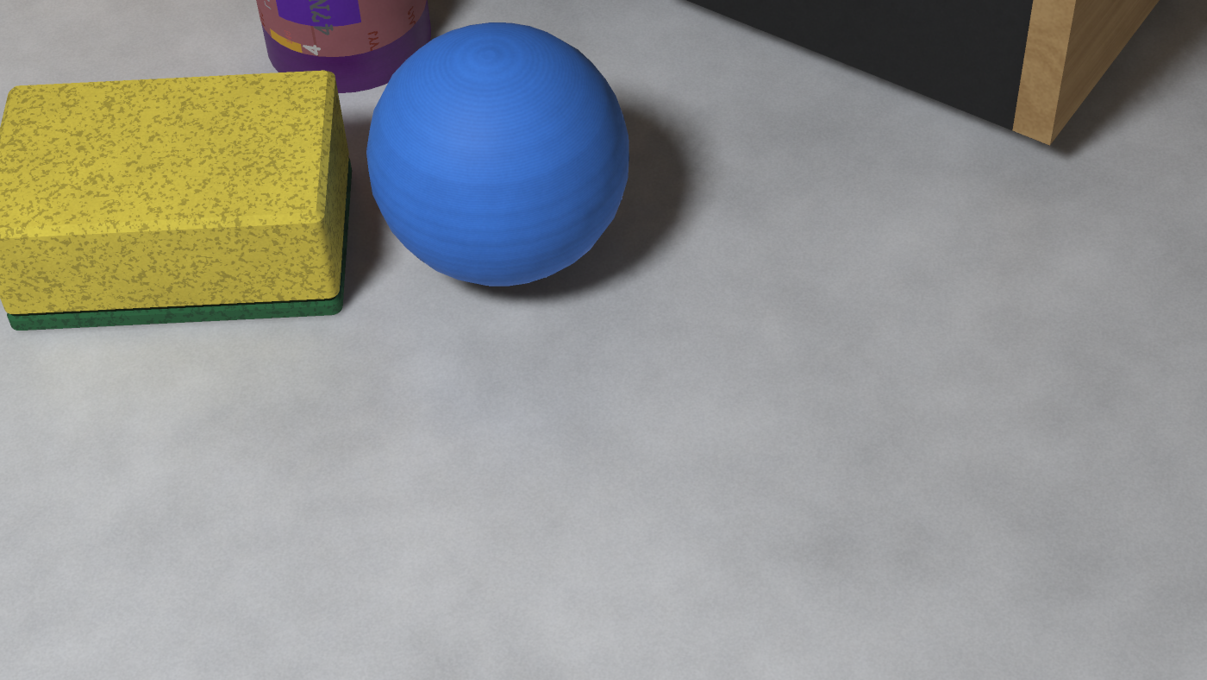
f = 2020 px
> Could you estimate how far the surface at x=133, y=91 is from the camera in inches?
22.8
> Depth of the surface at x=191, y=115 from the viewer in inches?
22.5
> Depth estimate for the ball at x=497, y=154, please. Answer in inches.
20.7
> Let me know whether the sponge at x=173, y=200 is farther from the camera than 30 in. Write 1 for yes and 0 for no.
0
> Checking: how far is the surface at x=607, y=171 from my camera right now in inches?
21.3
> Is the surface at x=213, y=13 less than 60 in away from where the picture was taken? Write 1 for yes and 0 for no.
1
